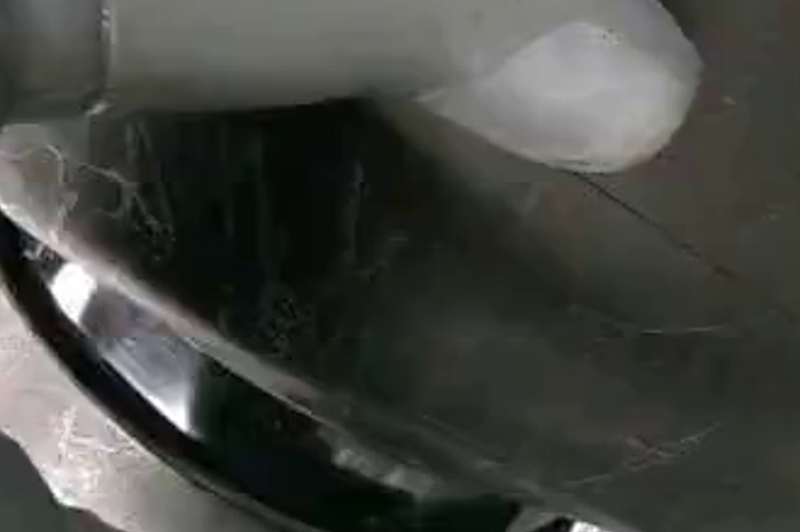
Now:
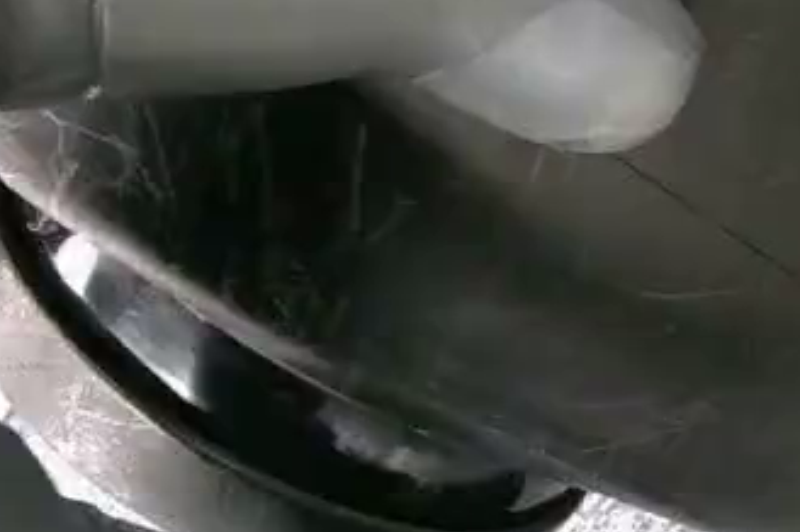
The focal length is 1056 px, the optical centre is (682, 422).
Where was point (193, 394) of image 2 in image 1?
[186, 423]
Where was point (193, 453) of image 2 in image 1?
[184, 479]
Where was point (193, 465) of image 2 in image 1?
[185, 491]
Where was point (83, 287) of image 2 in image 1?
[79, 316]
